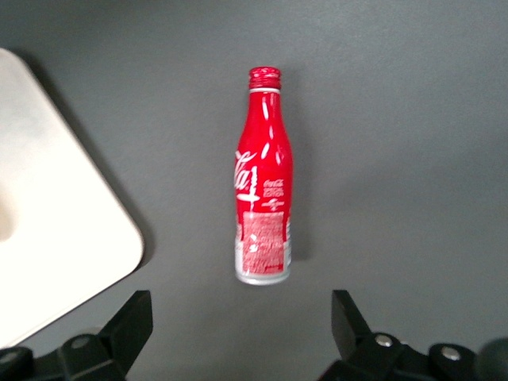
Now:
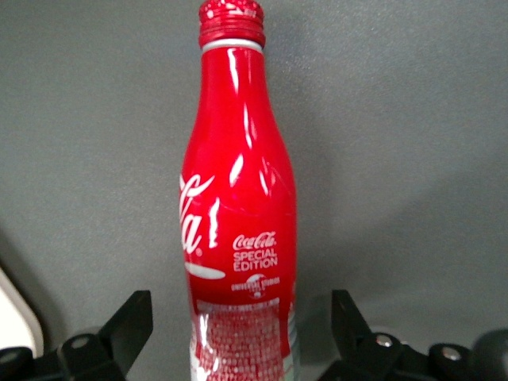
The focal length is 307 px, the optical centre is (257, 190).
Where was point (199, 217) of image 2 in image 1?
[248, 171]
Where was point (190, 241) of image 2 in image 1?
[242, 183]
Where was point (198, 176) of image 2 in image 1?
[248, 152]
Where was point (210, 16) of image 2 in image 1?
[255, 76]
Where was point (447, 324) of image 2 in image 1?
[370, 239]
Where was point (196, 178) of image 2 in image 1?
[247, 153]
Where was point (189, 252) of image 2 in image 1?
[241, 188]
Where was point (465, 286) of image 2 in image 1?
[380, 218]
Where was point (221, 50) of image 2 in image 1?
[260, 93]
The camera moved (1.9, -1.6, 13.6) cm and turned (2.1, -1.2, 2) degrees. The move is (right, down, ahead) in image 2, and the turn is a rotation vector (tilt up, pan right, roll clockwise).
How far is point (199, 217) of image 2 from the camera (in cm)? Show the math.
Match in image 1: (248, 171)
Lens distortion: small
Without the rotation = (248, 171) rotated by (-2.1, 1.2, -2) degrees = (254, 182)
Shift in x = 254 − 199 = 55 px
Pixels from centre = 254 − 257 = -3 px
Depth = (focal length × move right − pixels from centre × move ahead) ÷ shift = (307 × 1.9 − (-3) × 13.6) ÷ 55 = (583.3 − (-40.8)) ÷ 55 = 624.1 ÷ 55 = 11.3 cm
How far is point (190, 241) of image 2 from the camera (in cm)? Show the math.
Match in image 1: (242, 183)
Lens distortion: small
Without the rotation = (242, 183) rotated by (-2.1, 1.2, -2) degrees = (248, 195)
Shift in x = 248 − 190 = 58 px
Pixels from centre = 248 − 257 = -9 px
Depth = (focal length × move right − pixels from centre × move ahead) ÷ shift = (307 × 1.9 − (-9) × 13.6) ÷ 58 = (583.3 − (-122.4)) ÷ 58 = 705.7 ÷ 58 = 12.2 cm
